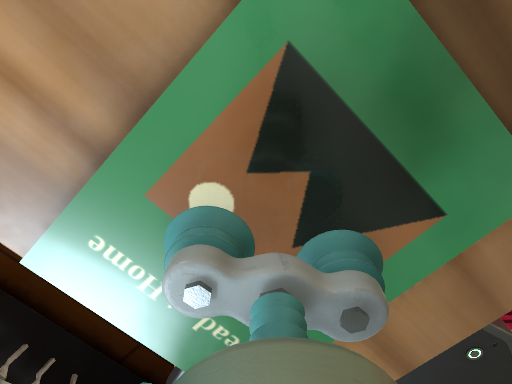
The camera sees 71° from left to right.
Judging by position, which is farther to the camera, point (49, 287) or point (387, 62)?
point (49, 287)

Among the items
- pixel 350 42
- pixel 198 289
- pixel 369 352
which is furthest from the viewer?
pixel 369 352

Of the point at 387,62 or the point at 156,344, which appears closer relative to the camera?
the point at 387,62

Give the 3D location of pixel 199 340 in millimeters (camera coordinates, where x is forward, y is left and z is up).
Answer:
(192, 30, -79)

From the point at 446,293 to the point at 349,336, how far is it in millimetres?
121

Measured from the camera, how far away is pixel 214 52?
0.440 ft

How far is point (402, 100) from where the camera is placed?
0.140 meters

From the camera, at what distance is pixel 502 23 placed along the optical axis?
0.149 metres

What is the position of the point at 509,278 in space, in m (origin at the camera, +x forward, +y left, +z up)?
(0.200, -0.141, -0.048)

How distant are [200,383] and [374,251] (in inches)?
3.35

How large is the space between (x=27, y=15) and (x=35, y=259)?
10.9cm

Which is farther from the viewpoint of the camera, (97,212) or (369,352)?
(369,352)

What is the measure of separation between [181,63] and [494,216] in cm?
15.4

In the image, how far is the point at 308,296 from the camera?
0.352 feet

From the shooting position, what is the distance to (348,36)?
131 mm

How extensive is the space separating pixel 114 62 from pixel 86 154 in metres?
0.047

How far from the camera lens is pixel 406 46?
0.435 feet

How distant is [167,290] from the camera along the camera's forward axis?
10.7 centimetres

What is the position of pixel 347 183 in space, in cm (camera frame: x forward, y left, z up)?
(15.5, -3.9, 0.4)

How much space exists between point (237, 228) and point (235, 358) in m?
0.064

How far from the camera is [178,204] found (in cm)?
16.0

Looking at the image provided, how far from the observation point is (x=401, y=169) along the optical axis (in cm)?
15.2

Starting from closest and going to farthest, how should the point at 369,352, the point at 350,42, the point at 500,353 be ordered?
the point at 350,42
the point at 369,352
the point at 500,353
